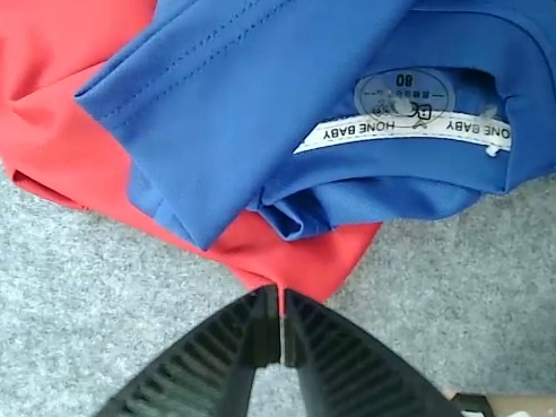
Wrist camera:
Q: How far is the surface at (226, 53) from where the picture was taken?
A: 6.6 inches
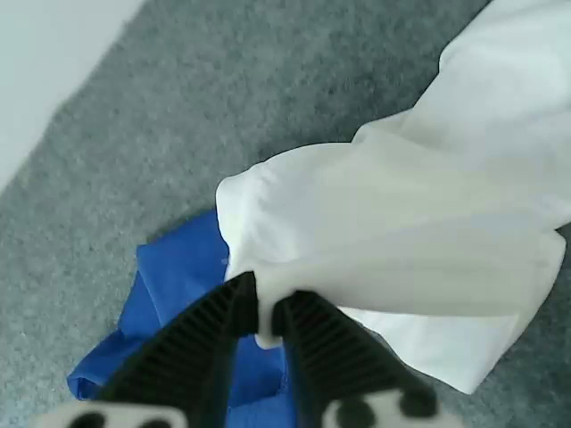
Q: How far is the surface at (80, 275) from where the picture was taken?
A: 14.7 inches
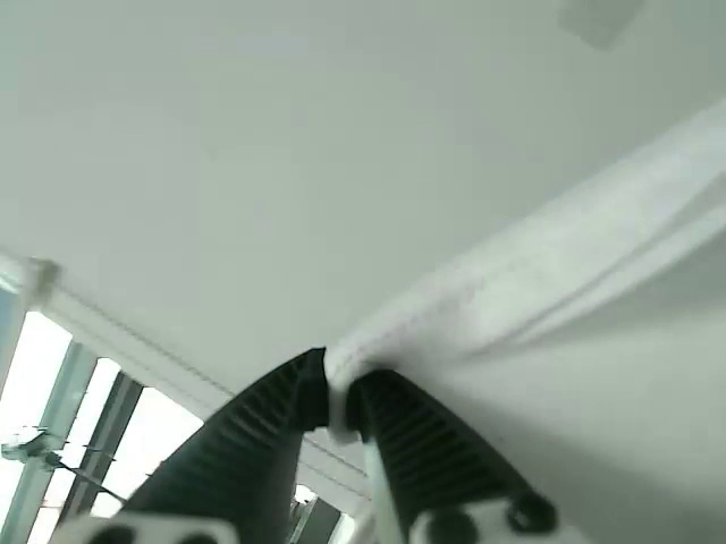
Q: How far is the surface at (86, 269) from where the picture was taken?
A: 26.3 inches
